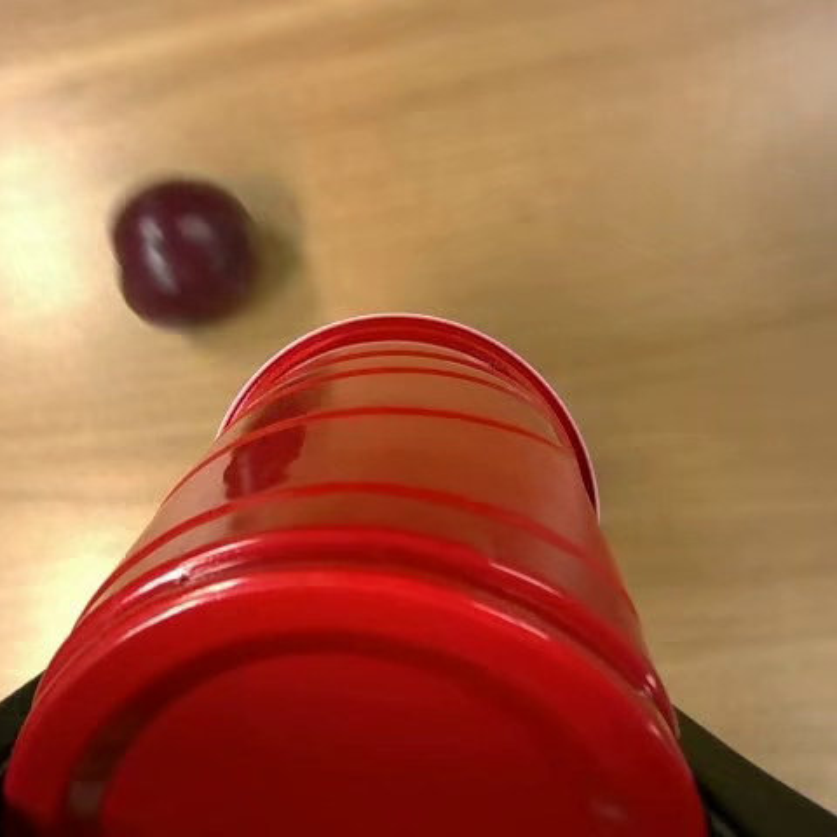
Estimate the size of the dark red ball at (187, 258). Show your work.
Real size: about 4.7 cm
Opposite edges: (172, 180), (200, 320)
Apparent size = sqrt((200 - 172)^2 + (320 - 180)^2) = 143 px
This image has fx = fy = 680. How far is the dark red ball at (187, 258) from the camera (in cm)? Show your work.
Depth = focal length * real size / apparent size = 680 * 4.7 / 143 = 22.3 cm
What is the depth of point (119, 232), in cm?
22.7
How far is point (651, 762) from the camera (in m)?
0.054
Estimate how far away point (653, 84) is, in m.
0.249
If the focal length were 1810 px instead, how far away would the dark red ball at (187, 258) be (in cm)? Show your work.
Depth = focal length * real size / apparent size = 1810 * 4.7 / 143 = 59.5 cm
